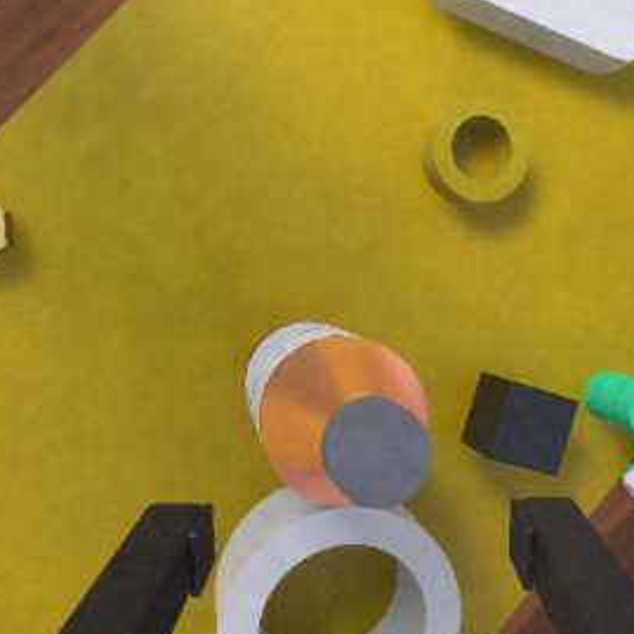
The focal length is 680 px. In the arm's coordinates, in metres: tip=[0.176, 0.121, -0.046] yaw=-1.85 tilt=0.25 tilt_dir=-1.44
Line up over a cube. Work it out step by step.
Cube: pixel (519, 423)
Where the gripper would land: (324, 469)
Gap right in the picture ≈ 0.110 m
Gap up in the picture ≈ -0.012 m, ignoring height (the point only appears above the landing spot because of the viewpoint)
Picture right, in the arm's axes = (cos(yaw), sin(yaw)) = (cos(-1.85), sin(-1.85)) = (-0.276, -0.961)
Picture up, in the arm's axes = (-sin(yaw), cos(yaw)) = (0.961, -0.276)
Move = gap right · picture right + gap up · picture up = 0.110 · (-0.276, -0.961) + (-0.012) · (0.961, -0.276) = (-0.042, -0.102) m
New position = tip + move = (0.176, 0.121) + (-0.042, -0.102) = (0.134, 0.019) m
Distance to move = √((-0.042)² + (-0.102)²) = 0.110 m
Lined up before moving (within 0.02 m)? 0.110 ≥ 0.02, so no
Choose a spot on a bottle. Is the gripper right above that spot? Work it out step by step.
Bottle: pixel (359, 437)
Where the gripper would land: (324, 469)
Gap right in the picture ≈ 0.006 m
Gap up in the picture ≈ 0.014 m
Picture right, in the arm's axes = (cos(yaw), sin(yaw)) = (cos(-1.85), sin(-1.85)) = (-0.276, -0.961)
Picture up, in the arm's axes = (-sin(yaw), cos(yaw)) = (0.961, -0.276)
Move = gap right · picture right + gap up · picture up = 0.006 · (-0.276, -0.961) + 0.014 · (0.961, -0.276) = (0.012, -0.010) m
New position = tip + move = (0.176, 0.121) + (0.012, -0.010) = (0.188, 0.111) m
Distance to move = √(0.012² + (-0.010)²) = 0.016 m
Lined up (within 0.02 m)? 0.016 < 0.02, so yes
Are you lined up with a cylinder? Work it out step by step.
Cylinder: pixel (630, 401)
Where the gripper would land: (324, 469)
Gap right in the picture ≈ 0.169 m
Gap up in the picture ≈ -0.005 m, ignoring height (the point only appears above the landing spot because of the viewpoint)
Picture right, in the arm's axes = (cos(yaw), sin(yaw)) = (cos(-1.85), sin(-1.85)) = (-0.276, -0.961)
Picture up, in the arm's axes = (-sin(yaw), cos(yaw)) = (0.961, -0.276)
Move = gap right · picture right + gap up · picture up = 0.169 · (-0.276, -0.961) + (-0.005) · (0.961, -0.276) = (-0.051, -0.161) m
New position = tip + move = (0.176, 0.121) + (-0.051, -0.161) = (0.125, -0.040) m
Distance to move = √((-0.051)² + (-0.161)²) = 0.169 m
Lined up (within 0.02 m)? 0.169 ≥ 0.02, so no
